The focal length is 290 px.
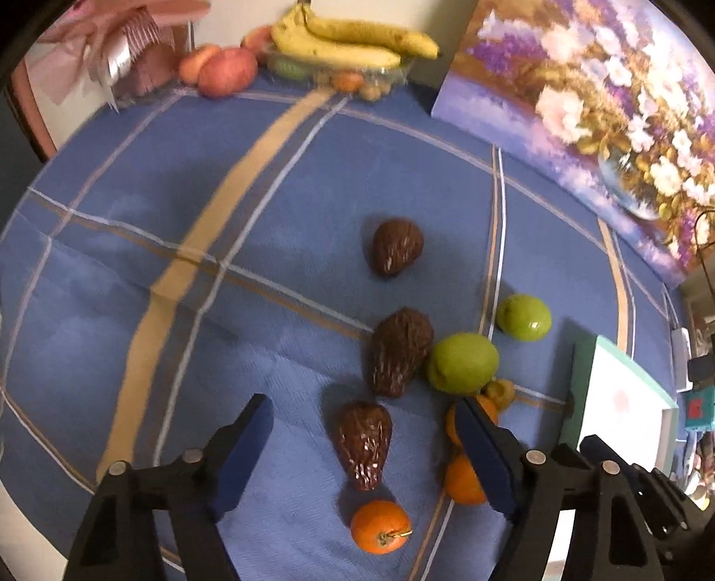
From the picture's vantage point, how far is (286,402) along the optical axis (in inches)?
6.33

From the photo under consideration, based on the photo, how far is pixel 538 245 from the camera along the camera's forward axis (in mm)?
249

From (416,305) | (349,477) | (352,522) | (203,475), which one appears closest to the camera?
(203,475)

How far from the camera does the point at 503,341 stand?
202 mm

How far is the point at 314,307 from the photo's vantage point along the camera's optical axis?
187mm

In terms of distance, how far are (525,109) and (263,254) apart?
344 mm

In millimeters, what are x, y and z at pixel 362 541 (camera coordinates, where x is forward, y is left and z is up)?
(114, -2, -139)

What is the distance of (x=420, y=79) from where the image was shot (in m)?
0.35

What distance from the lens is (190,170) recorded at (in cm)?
21.7

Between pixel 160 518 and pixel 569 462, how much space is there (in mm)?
261

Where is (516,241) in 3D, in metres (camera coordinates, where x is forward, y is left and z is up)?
(0.243, -0.152, 0.051)

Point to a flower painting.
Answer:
(590,108)

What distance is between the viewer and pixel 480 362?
159mm

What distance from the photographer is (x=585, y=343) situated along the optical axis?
0.20 metres

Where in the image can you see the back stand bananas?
(352,38)

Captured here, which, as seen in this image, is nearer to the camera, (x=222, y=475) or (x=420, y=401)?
(x=222, y=475)

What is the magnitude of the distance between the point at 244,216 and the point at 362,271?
4.01 inches

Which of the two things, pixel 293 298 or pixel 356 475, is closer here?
pixel 356 475

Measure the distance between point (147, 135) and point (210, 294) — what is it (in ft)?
0.82
